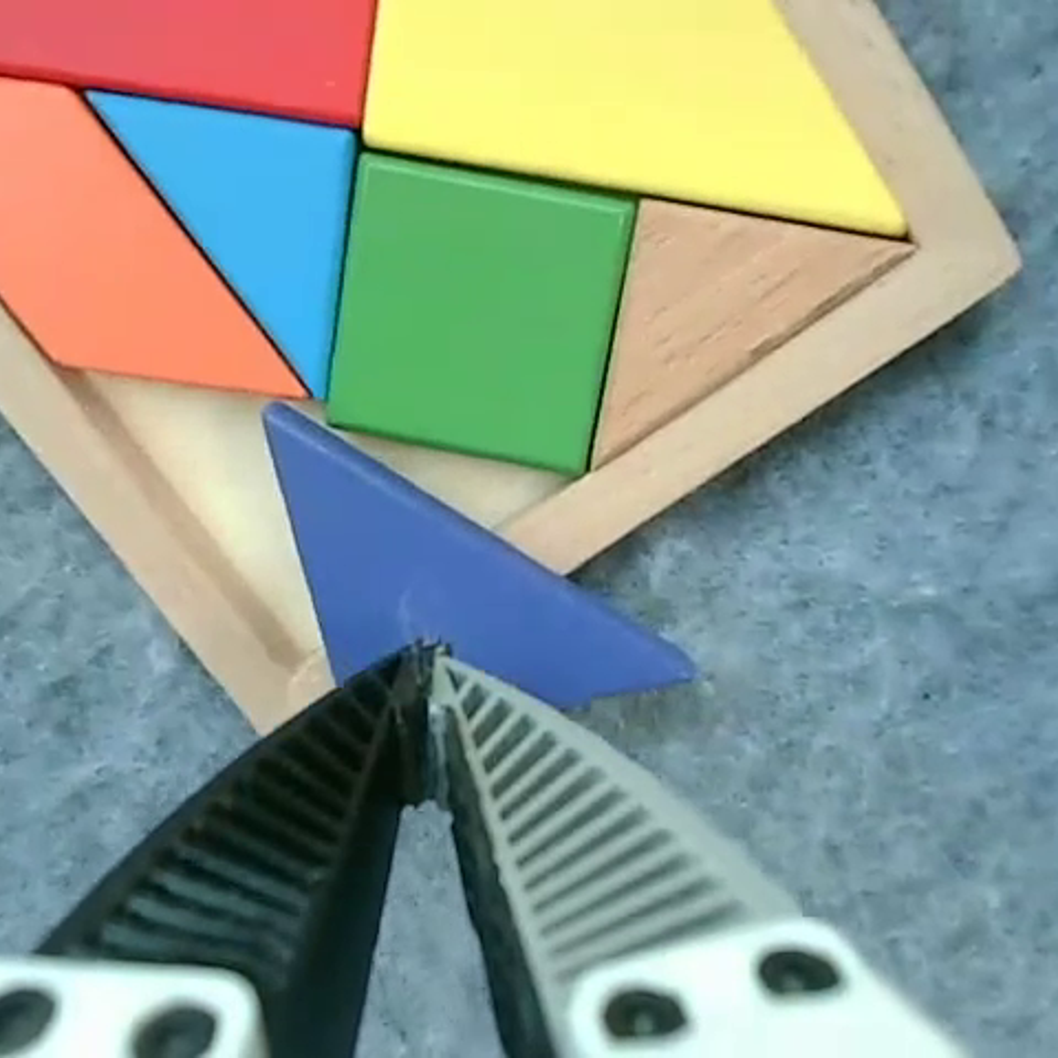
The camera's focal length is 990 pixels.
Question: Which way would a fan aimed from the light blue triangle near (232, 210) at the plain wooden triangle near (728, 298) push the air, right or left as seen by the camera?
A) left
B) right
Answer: B

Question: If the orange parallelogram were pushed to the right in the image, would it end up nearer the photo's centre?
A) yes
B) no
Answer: A

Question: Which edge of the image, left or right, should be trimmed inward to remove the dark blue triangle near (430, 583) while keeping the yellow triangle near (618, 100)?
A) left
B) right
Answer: A

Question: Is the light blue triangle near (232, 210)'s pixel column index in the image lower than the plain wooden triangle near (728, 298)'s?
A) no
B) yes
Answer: B

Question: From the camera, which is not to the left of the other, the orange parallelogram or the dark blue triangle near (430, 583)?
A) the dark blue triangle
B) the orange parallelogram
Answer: A

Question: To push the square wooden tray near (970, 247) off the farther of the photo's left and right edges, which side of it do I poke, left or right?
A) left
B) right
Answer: B

